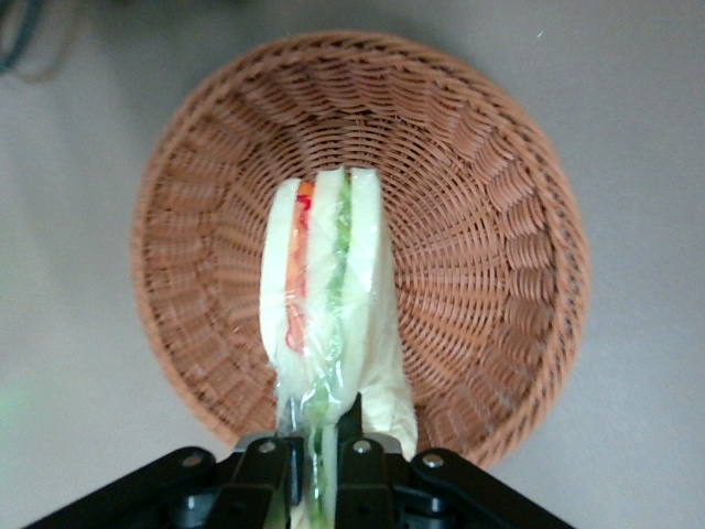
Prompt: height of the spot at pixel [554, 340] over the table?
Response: 2.2 in

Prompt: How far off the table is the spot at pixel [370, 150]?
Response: 0.6 in

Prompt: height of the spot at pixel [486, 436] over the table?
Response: 2.0 in

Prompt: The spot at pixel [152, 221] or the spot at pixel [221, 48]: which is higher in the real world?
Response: the spot at pixel [152, 221]

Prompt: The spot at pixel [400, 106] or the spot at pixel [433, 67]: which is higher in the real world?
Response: the spot at pixel [433, 67]

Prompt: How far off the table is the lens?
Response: 11.6 in

